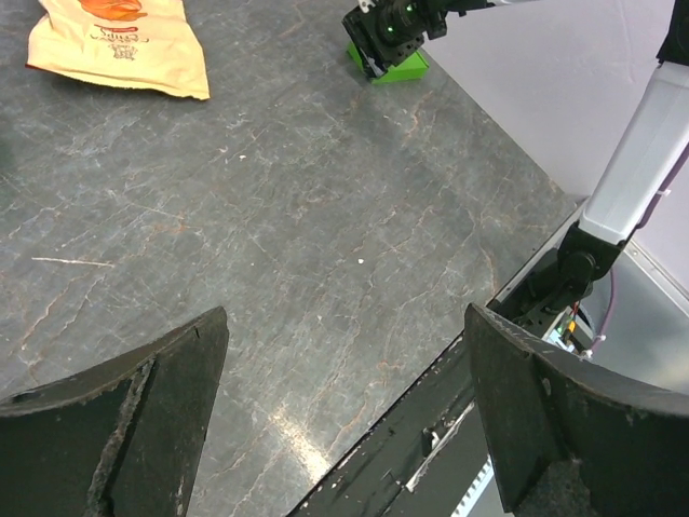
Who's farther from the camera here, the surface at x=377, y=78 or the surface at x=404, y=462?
the surface at x=377, y=78
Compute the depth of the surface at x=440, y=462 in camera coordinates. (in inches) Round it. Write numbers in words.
seventeen inches
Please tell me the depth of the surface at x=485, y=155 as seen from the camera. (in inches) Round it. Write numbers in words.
twenty-nine inches
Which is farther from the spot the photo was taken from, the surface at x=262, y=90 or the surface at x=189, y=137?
the surface at x=262, y=90
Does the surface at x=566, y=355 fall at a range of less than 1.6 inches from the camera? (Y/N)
N
